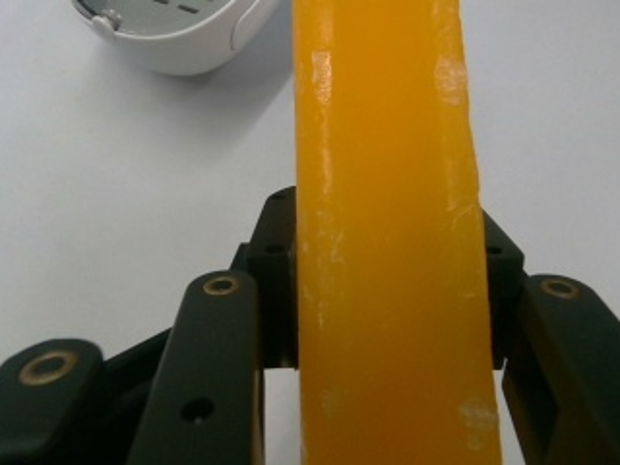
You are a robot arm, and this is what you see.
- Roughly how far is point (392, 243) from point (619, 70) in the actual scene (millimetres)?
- My estimate is 252 millimetres.
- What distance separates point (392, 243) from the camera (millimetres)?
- About 73 millimetres.
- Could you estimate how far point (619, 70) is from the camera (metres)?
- 0.234 metres.
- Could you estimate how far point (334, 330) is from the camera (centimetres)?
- It's about 7.1 centimetres away.
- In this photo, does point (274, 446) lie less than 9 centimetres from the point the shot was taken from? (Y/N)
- N
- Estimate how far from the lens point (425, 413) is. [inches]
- 2.7 inches, roughly.
